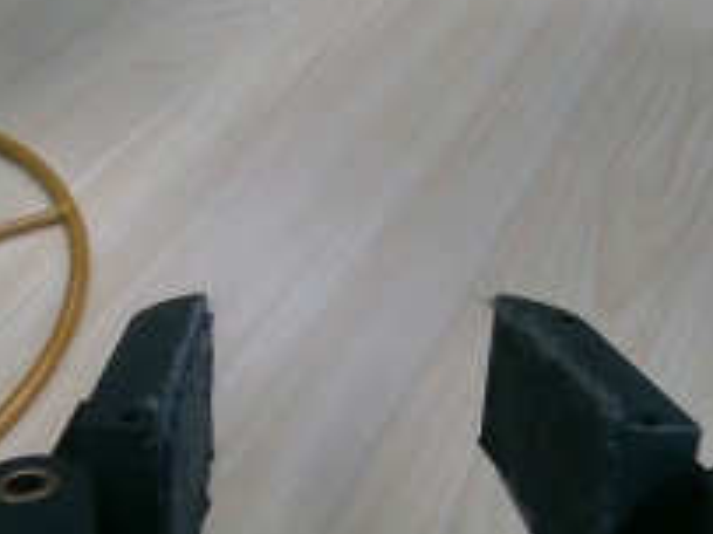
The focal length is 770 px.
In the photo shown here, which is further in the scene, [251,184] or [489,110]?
[489,110]

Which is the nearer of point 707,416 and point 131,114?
point 707,416

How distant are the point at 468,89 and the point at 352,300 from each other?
110mm

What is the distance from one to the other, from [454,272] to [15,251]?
0.128 meters

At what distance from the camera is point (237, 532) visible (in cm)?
16.5

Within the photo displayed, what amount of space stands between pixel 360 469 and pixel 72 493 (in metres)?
0.119

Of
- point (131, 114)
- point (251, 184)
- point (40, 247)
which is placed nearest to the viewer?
point (40, 247)

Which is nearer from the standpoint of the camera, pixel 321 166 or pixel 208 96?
pixel 321 166

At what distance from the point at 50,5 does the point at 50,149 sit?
0.304ft

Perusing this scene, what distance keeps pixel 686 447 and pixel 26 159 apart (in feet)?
0.715

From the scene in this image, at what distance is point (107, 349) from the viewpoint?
19.5cm

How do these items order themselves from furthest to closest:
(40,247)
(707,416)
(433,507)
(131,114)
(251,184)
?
(131,114)
(251,184)
(40,247)
(707,416)
(433,507)

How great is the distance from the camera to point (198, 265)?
0.711ft

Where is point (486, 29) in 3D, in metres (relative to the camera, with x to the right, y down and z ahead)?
(0.050, -0.093, 0.312)

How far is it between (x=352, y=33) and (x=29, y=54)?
0.124 metres

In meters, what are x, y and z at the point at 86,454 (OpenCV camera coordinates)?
(-0.026, 0.018, 0.071)

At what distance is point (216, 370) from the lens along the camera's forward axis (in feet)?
0.633

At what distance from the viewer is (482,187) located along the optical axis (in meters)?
0.248

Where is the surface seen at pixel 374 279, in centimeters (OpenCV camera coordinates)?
(0.4, 0.4, 21.9)

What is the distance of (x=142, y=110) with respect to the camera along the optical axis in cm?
26.3

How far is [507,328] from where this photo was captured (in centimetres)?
10.3

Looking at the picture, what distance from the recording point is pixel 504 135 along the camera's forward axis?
0.267 meters

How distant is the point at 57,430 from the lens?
0.580ft
